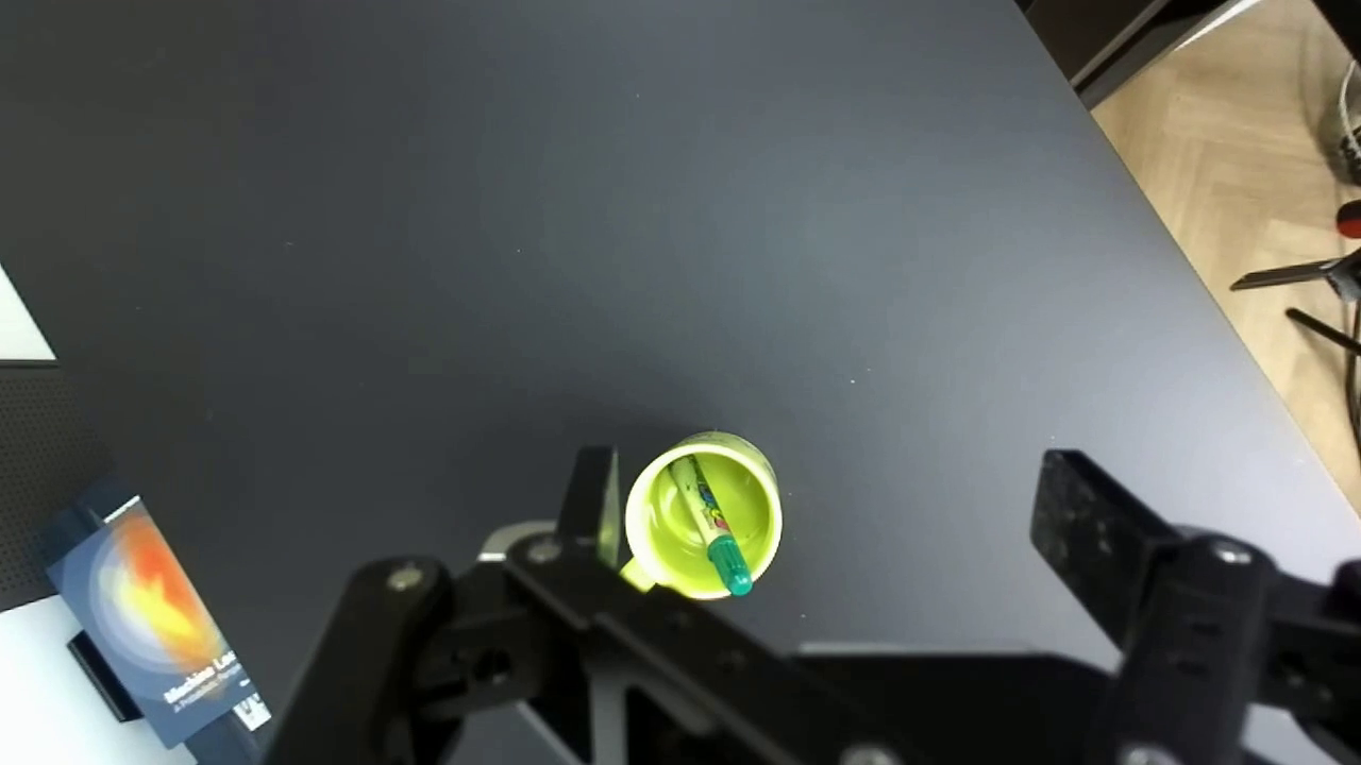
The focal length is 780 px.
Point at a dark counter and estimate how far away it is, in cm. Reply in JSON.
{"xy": [873, 245], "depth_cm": 50.9}
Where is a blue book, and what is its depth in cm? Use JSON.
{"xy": [156, 628], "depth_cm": 82.3}
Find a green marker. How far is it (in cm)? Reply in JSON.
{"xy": [711, 522], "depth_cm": 44.9}
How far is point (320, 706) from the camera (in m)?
0.09
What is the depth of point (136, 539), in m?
0.82
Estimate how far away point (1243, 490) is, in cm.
48.8
